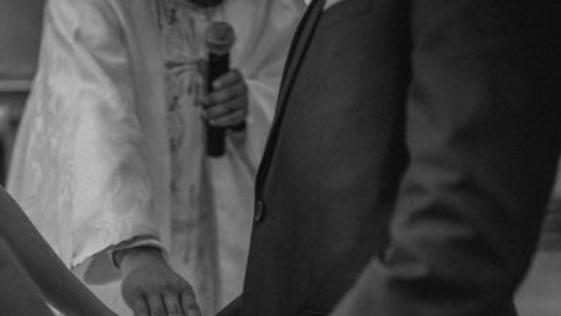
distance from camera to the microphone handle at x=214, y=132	211.7cm
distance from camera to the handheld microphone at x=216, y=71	207.5cm
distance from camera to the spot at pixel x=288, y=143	142.3cm
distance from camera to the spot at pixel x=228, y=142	215.8cm
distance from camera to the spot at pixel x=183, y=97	210.3cm
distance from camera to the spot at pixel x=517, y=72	122.3cm
